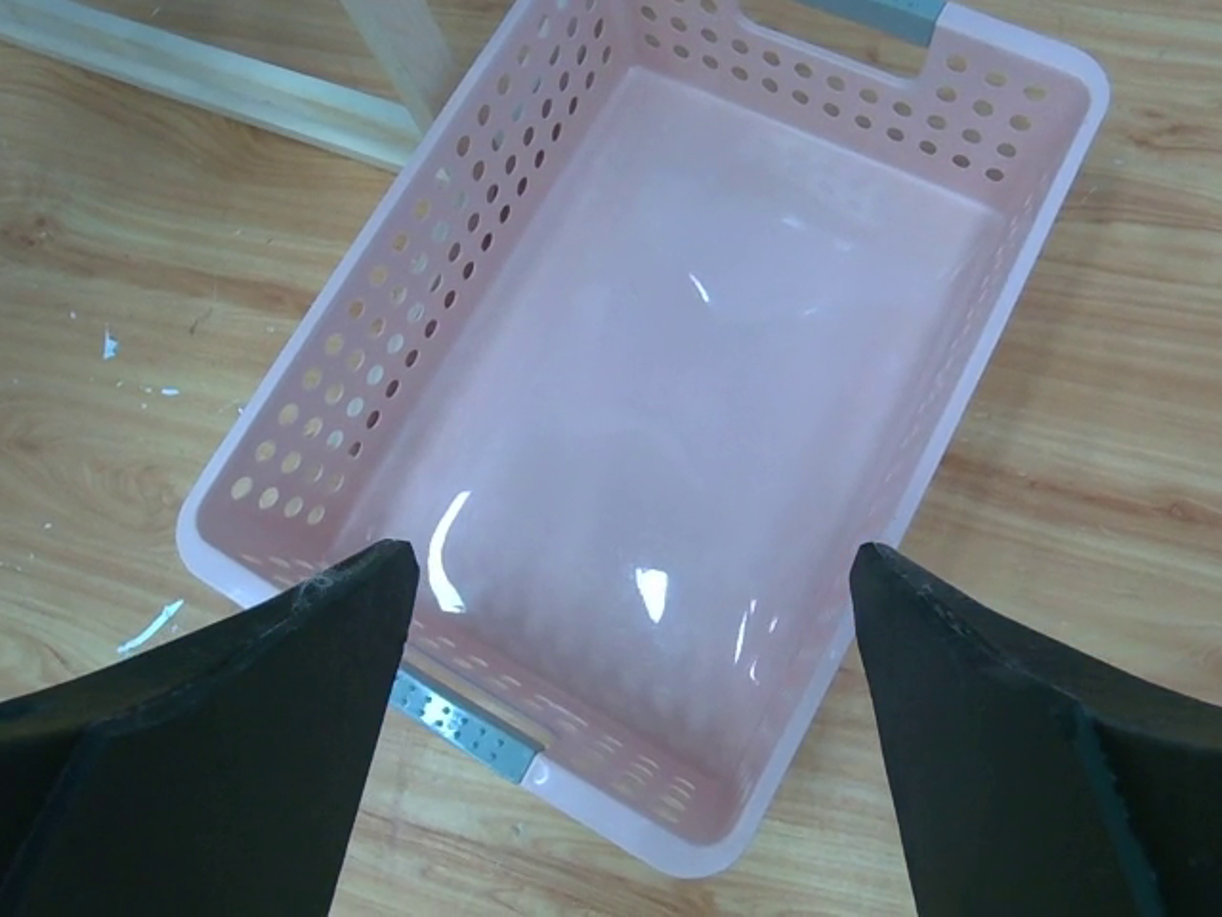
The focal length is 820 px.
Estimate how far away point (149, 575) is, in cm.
35.5
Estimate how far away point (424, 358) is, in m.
0.35
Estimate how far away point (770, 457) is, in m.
0.34
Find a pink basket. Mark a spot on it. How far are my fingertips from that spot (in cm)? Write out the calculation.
Where the fingertips would meet: pixel (631, 561), depth ≈ 14.9 cm
Pink basket: pixel (619, 383), depth ≈ 35.1 cm
Ahead = object depth − fingertip depth = 35.1 − 14.9 = 20.2 cm
Right of the fingertips ≈ -1.3 cm
Down from the fingertips ≈ -5.0 cm
Total distance = √(ahead² + right² + down²) = √(20.2² + (-1.3)² + (-5.0)²) = 20.9 cm
